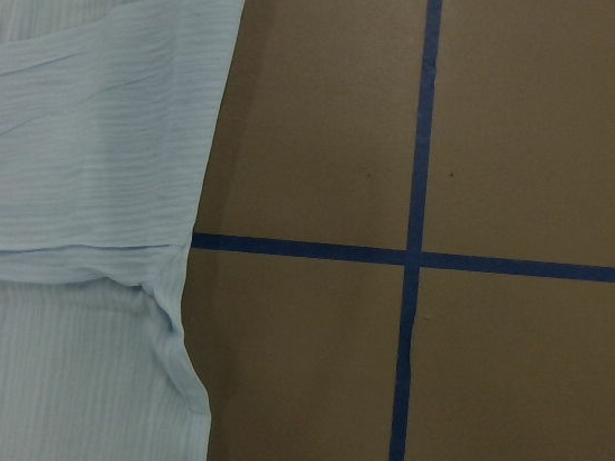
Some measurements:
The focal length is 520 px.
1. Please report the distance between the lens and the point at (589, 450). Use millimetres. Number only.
322
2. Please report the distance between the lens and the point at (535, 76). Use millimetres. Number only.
343
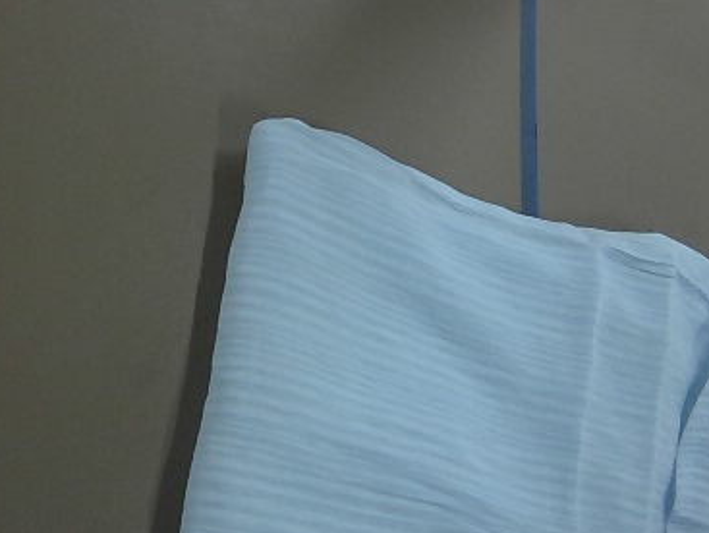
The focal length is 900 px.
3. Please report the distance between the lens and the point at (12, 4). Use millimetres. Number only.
316
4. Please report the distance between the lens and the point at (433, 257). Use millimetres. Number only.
389
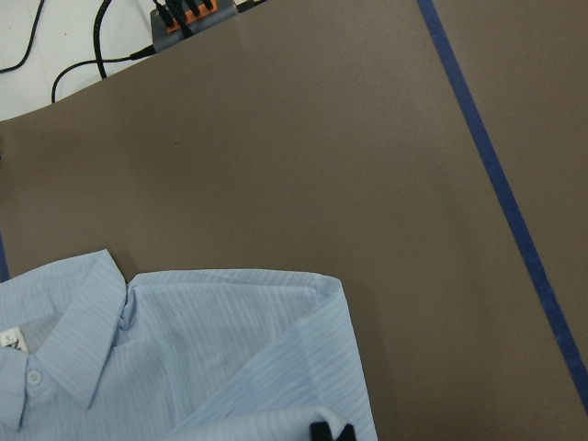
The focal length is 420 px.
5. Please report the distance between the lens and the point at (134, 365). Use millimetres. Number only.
330
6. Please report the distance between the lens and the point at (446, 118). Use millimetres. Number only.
303
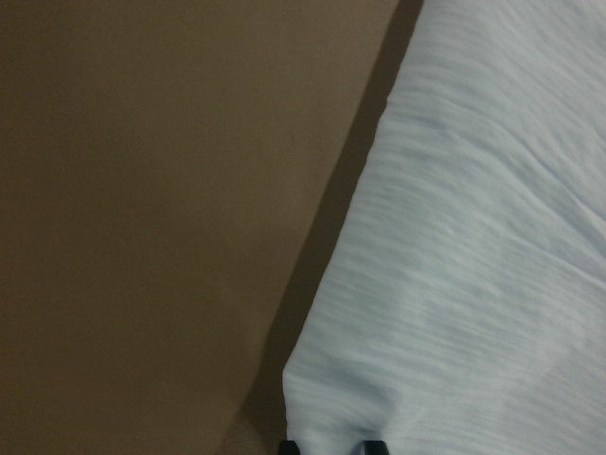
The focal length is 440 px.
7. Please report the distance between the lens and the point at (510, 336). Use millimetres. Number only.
182
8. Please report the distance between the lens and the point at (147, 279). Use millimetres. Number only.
146
